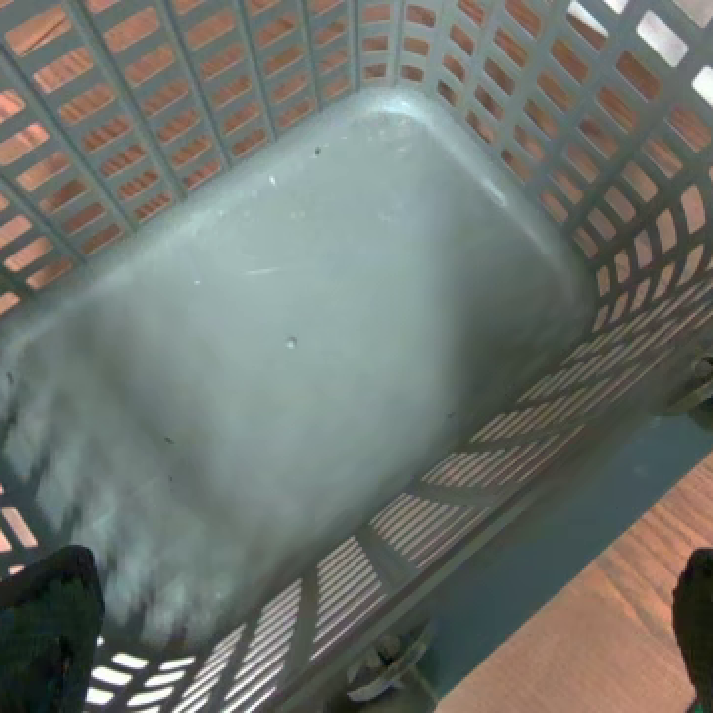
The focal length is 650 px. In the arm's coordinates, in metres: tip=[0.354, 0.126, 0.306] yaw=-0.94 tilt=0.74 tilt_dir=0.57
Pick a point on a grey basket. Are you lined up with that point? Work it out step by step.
Grey basket: at (280, 337)
Where the gripper would land, going straight down: (349, 556)
Error right in the picture ≈ -0.046 m
Error up in the picture ≈ 0.130 m
Picture right, in the arm's axes = (cos(yaw), sin(yaw)) = (cos(-0.94), sin(-0.94)) = (0.590, -0.808)
Picture up, in the arm's axes = (-sin(yaw), cos(yaw)) = (0.808, 0.590)
Move = error right × picture right + error up × picture up = -0.046 × (0.590, -0.808) + 0.130 × (0.808, 0.590) = (0.078, 0.114) m
Goal = tip + move = (0.354, 0.126) + (0.078, 0.114) = (0.432, 0.240) m
Distance to move = √(0.078² + 0.114²) = 0.138 m
Lined up (within 0.02 m)? 0.138 ≥ 0.02, so no
